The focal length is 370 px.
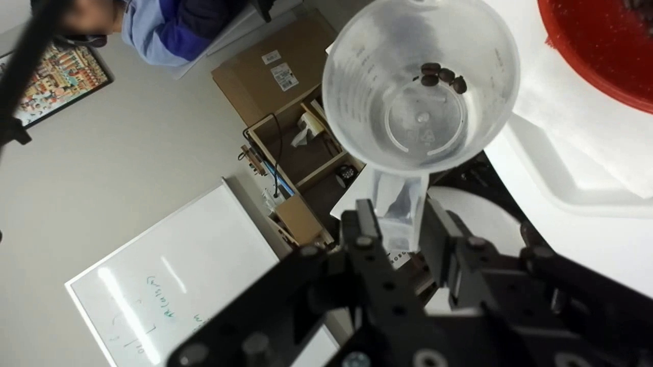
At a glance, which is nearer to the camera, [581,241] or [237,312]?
[237,312]

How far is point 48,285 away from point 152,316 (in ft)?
2.10

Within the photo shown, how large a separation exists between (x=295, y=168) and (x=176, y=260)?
3.017 ft

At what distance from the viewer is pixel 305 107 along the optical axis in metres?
1.98

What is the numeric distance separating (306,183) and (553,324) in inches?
74.62

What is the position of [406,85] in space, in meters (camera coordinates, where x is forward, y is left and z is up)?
(0.181, -0.039, 0.048)

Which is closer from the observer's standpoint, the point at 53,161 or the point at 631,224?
the point at 631,224

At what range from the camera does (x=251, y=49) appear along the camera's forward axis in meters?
2.24

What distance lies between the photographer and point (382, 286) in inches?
3.86

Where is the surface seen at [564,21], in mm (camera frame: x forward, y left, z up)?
(264, -168, 115)

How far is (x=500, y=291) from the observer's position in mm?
97

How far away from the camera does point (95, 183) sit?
7.703 feet

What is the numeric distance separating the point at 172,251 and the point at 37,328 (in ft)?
2.71

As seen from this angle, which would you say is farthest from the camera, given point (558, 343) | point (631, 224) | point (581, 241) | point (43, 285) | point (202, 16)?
point (43, 285)

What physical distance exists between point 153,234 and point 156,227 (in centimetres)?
4.3

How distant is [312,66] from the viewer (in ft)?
7.37

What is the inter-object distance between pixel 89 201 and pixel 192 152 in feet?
2.25

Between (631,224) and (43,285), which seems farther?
(43,285)

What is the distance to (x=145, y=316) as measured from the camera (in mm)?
2164

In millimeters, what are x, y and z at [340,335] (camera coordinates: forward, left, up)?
(2206, -81, -896)

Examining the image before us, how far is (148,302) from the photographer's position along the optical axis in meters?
2.18

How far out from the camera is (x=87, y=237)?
2.27m

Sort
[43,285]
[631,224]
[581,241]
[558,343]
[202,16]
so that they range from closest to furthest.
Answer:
[558,343], [631,224], [581,241], [202,16], [43,285]
